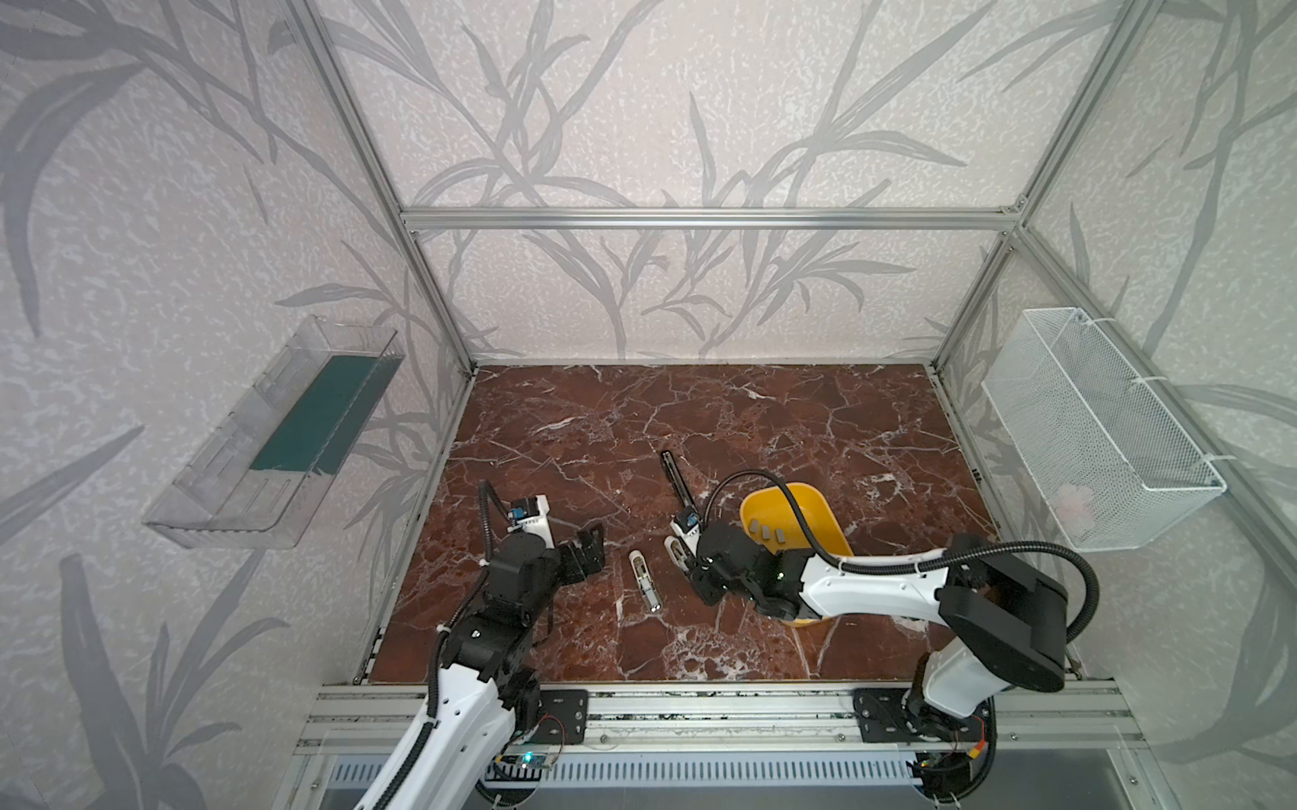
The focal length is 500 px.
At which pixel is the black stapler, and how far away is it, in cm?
(671, 469), 101.7 cm
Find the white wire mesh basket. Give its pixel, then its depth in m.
(1106, 481), 0.774 m
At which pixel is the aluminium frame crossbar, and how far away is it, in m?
(413, 218), 0.951 m
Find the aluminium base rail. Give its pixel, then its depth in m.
(333, 719), 0.767 m
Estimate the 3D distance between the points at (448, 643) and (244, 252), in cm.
56.7
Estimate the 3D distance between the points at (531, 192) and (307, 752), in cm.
97.7
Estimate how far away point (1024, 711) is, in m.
0.781
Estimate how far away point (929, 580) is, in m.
0.488
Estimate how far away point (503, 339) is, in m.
1.223
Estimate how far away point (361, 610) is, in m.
0.883
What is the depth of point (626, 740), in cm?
74.5
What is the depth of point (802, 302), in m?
1.156
